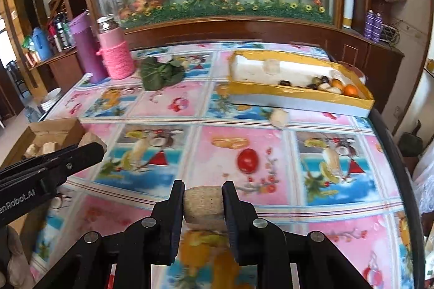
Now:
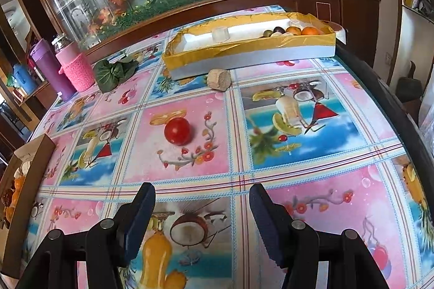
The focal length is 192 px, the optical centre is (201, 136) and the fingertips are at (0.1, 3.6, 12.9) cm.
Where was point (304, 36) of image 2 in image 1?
[349, 97]
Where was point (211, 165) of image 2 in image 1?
[275, 196]
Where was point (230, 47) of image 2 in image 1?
[293, 91]
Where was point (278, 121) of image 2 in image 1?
[324, 169]
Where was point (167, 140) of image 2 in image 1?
[237, 167]
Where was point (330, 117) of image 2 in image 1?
[359, 173]
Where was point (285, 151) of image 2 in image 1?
[328, 194]
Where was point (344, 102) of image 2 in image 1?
[369, 162]
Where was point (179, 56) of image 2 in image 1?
[246, 85]
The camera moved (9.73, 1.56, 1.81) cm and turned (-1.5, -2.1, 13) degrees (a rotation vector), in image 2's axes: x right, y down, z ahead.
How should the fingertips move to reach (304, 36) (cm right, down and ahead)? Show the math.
Match in image 1: (349, 97)
Lens distortion: too large to triangulate
Estimated depth ≈ 22.6 cm
Right of the camera ≈ 15.3 cm
Down from the camera ≈ -14.8 cm
From the fingertips = (right, down, depth) - fingertips = (15.3, -14.8, 22.6) - (0.1, 3.6, 12.9) = (15.2, -18.4, 9.7) cm
Between the fingers? no
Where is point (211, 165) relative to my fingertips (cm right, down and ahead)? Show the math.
Match in image 1: (275, 196)
Lens distortion: too large to triangulate
Estimated depth ≈ 18.6 cm
Right of the camera = (x - centre x) * depth / focal length = (211 - 201) * 18.6 / 192 = 1.0 cm
Down from the camera = (y - centre y) * depth / focal length = (165 - 136) * 18.6 / 192 = 2.8 cm
From the fingertips = (right, down, depth) - fingertips = (1.0, 2.8, 18.6) - (0.1, 3.6, 12.9) = (0.9, -0.8, 5.7) cm
Between the fingers? no
